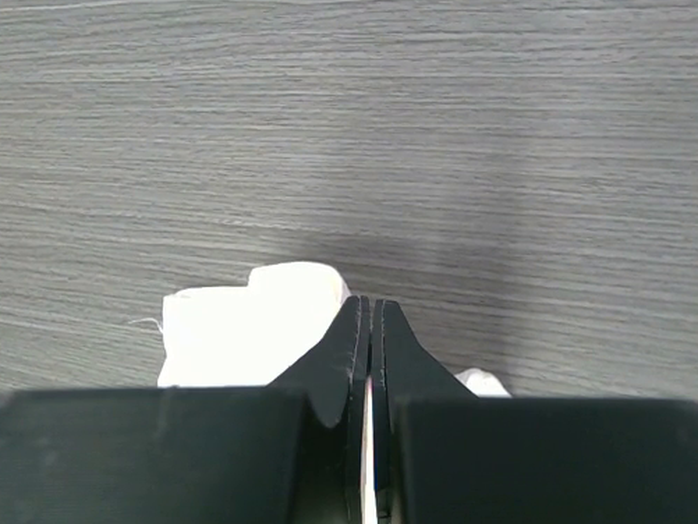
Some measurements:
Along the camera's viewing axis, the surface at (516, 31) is 21.0 centimetres out.
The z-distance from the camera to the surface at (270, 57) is 24.7 centimetres.
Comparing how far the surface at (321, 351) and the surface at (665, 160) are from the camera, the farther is the surface at (665, 160).
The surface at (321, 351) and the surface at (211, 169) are 17.2 centimetres apart.
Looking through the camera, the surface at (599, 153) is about 19.7 centimetres away.
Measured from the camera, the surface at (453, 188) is 21.6 centimetres away.
